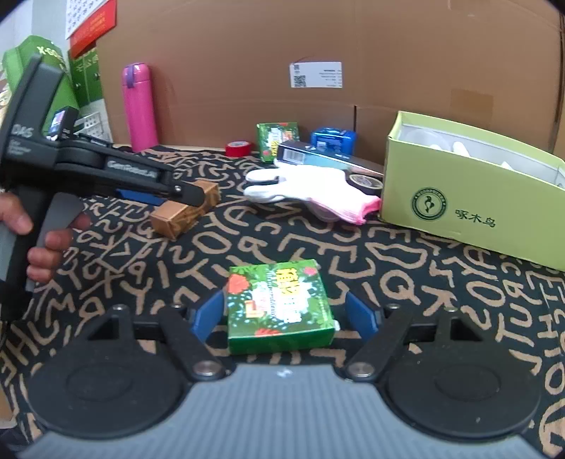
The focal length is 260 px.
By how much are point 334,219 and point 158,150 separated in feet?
1.335

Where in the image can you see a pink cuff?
[356,208]

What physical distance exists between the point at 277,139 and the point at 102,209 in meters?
0.274

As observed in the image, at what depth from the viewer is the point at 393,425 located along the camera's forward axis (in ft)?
0.124

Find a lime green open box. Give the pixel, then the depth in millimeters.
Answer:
[469, 197], 190 millimeters

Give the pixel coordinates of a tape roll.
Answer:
[365, 182]

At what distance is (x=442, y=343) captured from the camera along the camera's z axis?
63mm

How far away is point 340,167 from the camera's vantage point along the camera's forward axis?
31.2 cm

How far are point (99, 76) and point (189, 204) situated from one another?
72.5cm

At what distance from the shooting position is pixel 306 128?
392 millimetres

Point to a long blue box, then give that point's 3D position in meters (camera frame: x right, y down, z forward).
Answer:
[325, 161], at (0.050, -0.087, 0.315)

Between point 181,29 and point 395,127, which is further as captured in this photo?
point 181,29

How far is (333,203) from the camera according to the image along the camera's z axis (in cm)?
23.9

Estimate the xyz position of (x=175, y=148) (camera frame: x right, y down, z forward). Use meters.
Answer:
(-0.225, -0.171, 0.491)

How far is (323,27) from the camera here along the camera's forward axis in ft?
0.936

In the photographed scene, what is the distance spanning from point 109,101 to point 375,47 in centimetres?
66.1

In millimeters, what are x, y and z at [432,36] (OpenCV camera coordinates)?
(196, -259, 234)

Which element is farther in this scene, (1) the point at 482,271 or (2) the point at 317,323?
(1) the point at 482,271

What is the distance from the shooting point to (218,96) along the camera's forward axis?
41.6cm

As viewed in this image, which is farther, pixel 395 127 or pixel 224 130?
pixel 224 130

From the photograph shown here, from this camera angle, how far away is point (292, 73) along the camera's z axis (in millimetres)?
347
